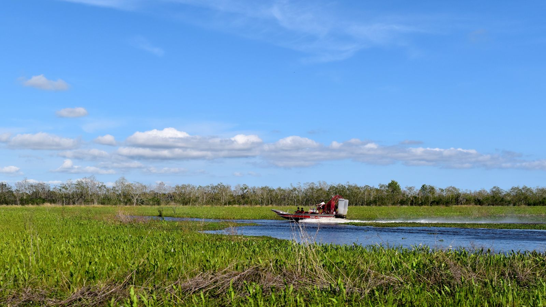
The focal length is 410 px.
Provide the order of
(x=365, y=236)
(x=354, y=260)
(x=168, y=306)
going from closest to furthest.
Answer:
(x=168, y=306)
(x=354, y=260)
(x=365, y=236)

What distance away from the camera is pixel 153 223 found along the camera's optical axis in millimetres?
30875

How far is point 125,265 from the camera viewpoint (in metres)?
11.3

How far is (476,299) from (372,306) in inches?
87.2

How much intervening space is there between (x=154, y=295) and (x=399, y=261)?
6871mm

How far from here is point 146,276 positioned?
33.4 ft

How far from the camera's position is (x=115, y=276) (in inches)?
383

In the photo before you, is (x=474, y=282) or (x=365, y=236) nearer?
(x=474, y=282)

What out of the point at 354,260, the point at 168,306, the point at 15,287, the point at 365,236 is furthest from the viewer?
the point at 365,236

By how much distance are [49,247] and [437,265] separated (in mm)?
13403

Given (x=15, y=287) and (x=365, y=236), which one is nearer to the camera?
(x=15, y=287)

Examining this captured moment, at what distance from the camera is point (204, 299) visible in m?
7.86

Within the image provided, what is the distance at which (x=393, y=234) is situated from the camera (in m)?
29.8

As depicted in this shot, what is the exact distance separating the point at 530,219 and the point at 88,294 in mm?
51209

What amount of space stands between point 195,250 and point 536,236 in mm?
25311

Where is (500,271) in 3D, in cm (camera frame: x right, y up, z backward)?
(617, -320, -1105)

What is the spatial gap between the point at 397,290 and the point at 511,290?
225 cm

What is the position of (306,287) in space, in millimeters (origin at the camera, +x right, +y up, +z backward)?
(714, -2845, -8656)

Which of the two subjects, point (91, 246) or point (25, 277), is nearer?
point (25, 277)

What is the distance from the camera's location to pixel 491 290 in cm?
859

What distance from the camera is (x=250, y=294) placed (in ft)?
26.4

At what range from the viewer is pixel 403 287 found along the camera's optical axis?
8.82m

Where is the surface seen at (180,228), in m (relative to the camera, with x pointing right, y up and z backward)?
(-6.05, -4.91, -26.59)
